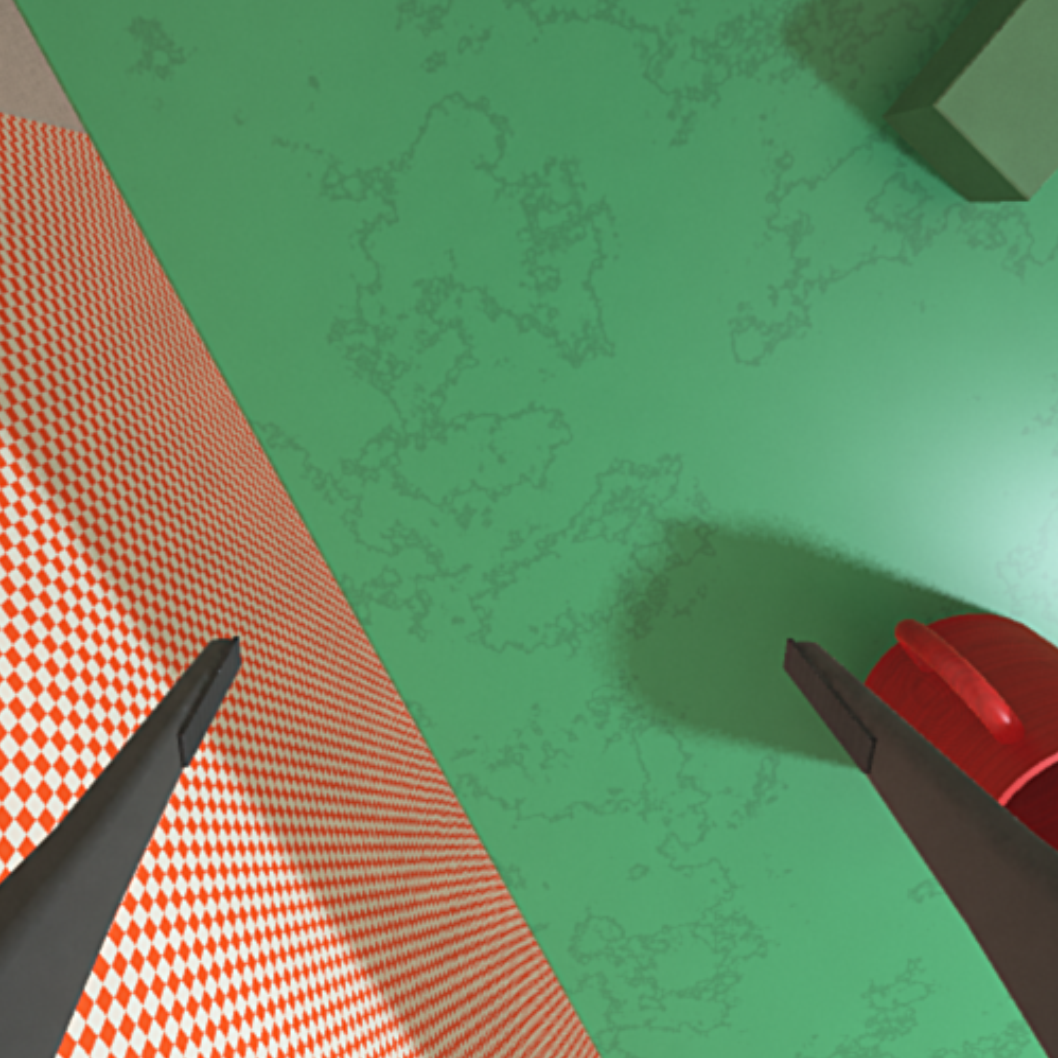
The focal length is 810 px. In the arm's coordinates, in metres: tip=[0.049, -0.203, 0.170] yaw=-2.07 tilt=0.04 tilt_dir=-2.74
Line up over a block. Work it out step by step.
Block: pixel (1046, 64)
Where the gripper would land: (473, 434)
Gap right in the image ≈ 0.176 m
Gap up in the image ≈ 0.123 m
Image right, in the arm's axes = (cos(yaw), sin(yaw)) = (cos(-2.07), sin(-2.07)) = (-0.479, -0.878)
Image up, in the arm's axes = (-sin(yaw), cos(yaw)) = (0.878, -0.479)
Move = gap right × image right + gap up × image up = 0.176 × (-0.479, -0.878) + 0.123 × (0.878, -0.479) = (0.024, -0.213) m
Goal = tip + move = (0.049, -0.203) + (0.024, -0.213) = (0.073, -0.416) m
Distance to move = √(0.024² + (-0.213)²) = 0.214 m
Lined up to begin with (within 0.02 m)? 0.214 ≥ 0.02, so no
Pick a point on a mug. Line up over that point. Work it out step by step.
Mug: pixel (1056, 713)
Where the gripper would land: (473, 434)
Gap right in the image ≈ 0.204 m
Gap up in the image ≈ -0.086 m
Image right, in the arm's axes = (cos(yaw), sin(yaw)) = (cos(-2.07), sin(-2.07)) = (-0.479, -0.878)
Image up, in the arm's axes = (-sin(yaw), cos(yaw)) = (0.878, -0.479)
Move = gap right × image right + gap up × image up = 0.204 × (-0.479, -0.878) + (-0.086) × (0.878, -0.479) = (-0.173, -0.138) m
Goal = tip + move = (0.049, -0.203) + (-0.173, -0.138) = (-0.124, -0.341) m
Distance to move = √((-0.173)² + (-0.138)²) = 0.221 m
Lined up to begin with (within 0.02 m)? 0.221 ≥ 0.02, so no
